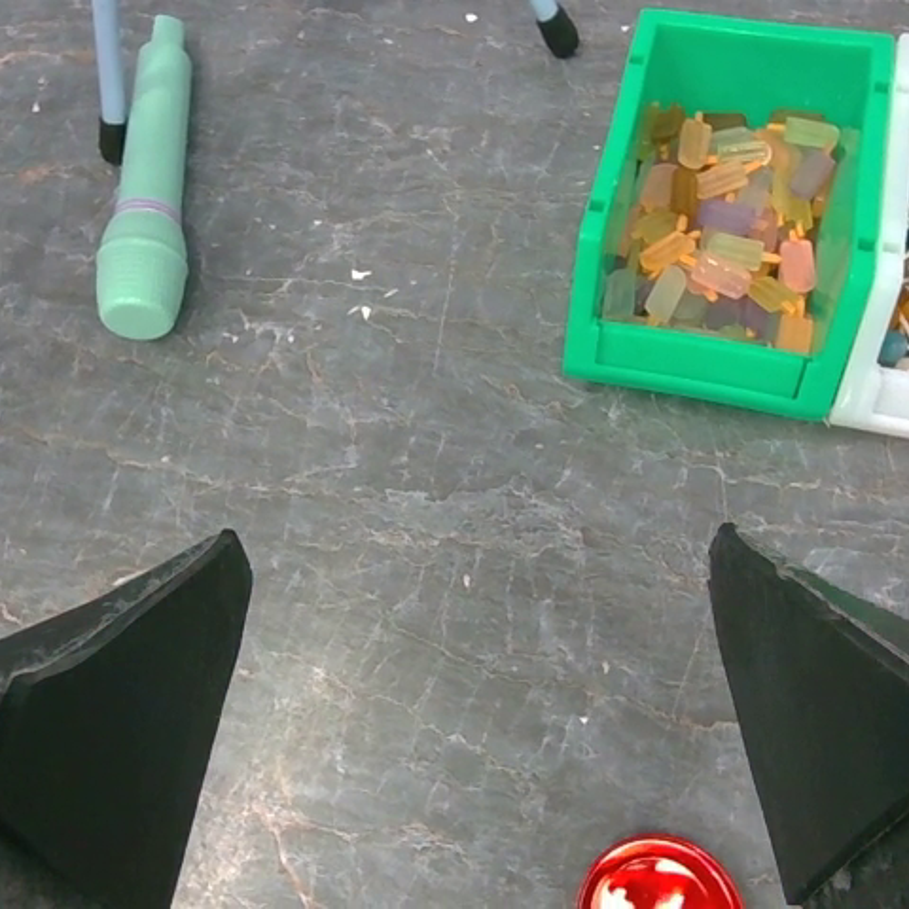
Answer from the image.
Where does the red lid at column 658, row 872 sit laterally compared with the fingertips?
Answer:
The sideways correction needed to align the end effector with the red lid at column 658, row 872 is 6.9 cm right.
Where does the mint-green tube at column 139, row 250 sit laterally compared with the fingertips?
Answer:
The sideways correction needed to align the end effector with the mint-green tube at column 139, row 250 is 17.5 cm left.
In the direction the gripper is pointing, how far off is the mint-green tube at column 139, row 250?
Answer:
The forward offset of the mint-green tube at column 139, row 250 from the gripper's fingertips along the tool axis is 26.3 cm.
What's the camera's distance to the red lid at column 658, row 872?
Answer:
The camera sees the red lid at column 658, row 872 at a depth of 31.5 cm.
